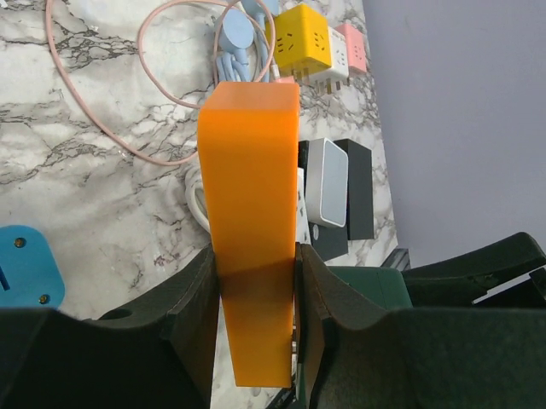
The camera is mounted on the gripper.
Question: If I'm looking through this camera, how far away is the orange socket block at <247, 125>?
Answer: Roughly 97 mm.

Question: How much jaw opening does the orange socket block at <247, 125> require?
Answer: Roughly 29 mm.

